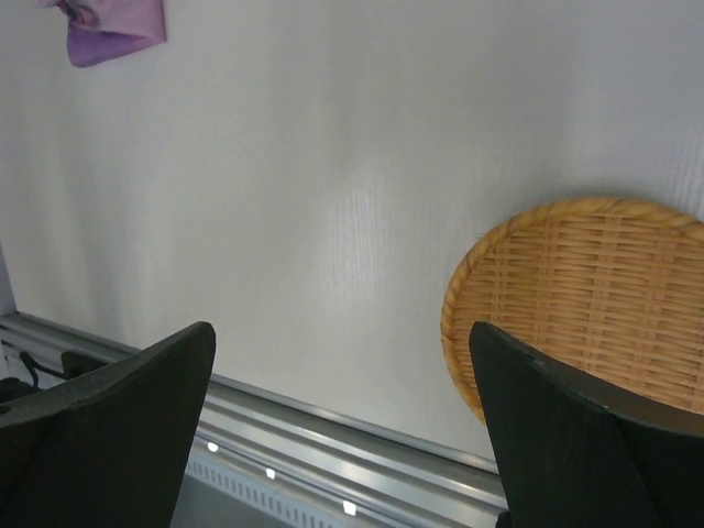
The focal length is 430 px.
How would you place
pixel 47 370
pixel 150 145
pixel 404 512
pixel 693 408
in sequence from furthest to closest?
pixel 47 370 → pixel 150 145 → pixel 404 512 → pixel 693 408

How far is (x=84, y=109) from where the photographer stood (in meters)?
0.461

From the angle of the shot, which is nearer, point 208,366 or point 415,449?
point 208,366

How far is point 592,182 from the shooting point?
9.76 inches

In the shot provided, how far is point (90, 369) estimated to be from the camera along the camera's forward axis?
0.569m

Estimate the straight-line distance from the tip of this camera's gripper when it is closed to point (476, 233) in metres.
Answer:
0.169

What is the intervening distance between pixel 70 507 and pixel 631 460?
0.300 ft

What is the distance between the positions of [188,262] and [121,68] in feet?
0.652

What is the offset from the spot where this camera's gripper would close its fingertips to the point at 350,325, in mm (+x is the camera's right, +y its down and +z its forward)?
(2, 28, 210)

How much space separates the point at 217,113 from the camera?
37.1 cm

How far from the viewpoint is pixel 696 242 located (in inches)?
8.40

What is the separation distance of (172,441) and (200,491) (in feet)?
1.639

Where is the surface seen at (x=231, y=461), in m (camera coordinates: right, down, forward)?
(-0.136, 0.219, 0.483)

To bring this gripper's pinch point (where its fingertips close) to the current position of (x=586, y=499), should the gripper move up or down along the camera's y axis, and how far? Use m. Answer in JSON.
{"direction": "down", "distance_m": 0.022}

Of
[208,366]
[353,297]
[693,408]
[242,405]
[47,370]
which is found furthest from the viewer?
[47,370]

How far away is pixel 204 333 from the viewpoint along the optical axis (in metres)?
0.137

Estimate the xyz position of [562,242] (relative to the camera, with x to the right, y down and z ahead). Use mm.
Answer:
(122, -15, 249)

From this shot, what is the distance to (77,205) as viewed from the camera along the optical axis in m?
0.514

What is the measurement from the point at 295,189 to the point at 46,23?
1.166ft

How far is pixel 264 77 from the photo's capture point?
0.338m

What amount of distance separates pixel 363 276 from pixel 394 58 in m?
0.157

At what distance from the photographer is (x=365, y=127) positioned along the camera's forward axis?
0.307 metres

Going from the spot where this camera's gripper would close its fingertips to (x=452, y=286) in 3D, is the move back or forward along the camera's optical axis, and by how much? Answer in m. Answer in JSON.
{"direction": "forward", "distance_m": 0.133}

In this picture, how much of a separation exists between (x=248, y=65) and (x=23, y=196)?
1.417 ft

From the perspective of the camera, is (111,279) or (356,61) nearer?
(356,61)

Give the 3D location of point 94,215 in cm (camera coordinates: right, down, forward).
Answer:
(-30.2, -6.2, 50.1)

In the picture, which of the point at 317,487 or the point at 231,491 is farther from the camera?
the point at 231,491
